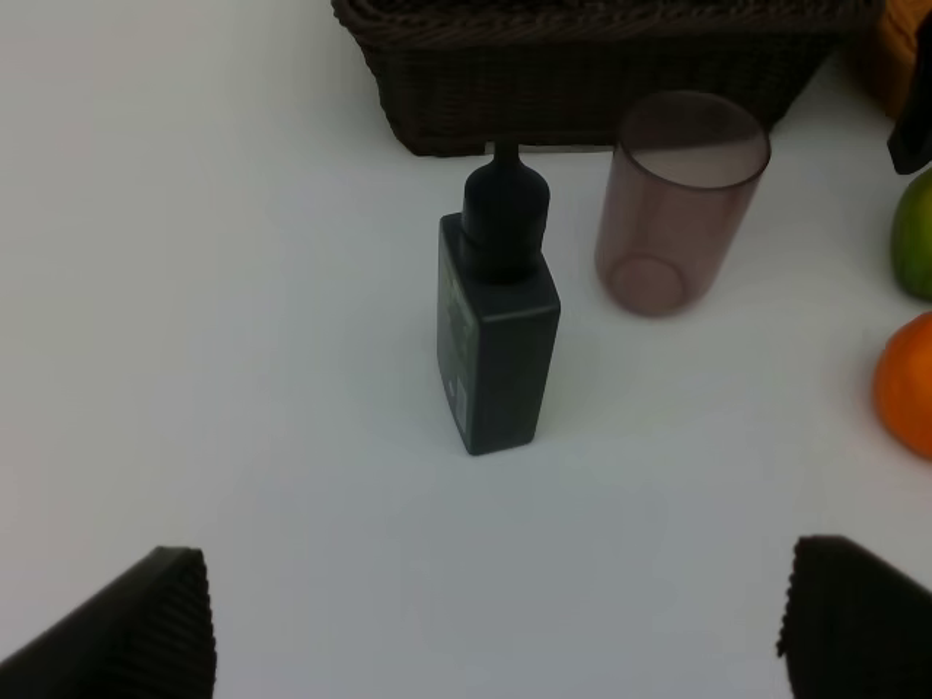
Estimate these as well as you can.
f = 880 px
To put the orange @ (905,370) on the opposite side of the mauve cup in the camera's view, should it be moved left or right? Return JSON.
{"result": "left"}

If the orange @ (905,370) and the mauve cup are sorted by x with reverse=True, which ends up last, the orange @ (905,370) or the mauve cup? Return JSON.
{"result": "the mauve cup"}

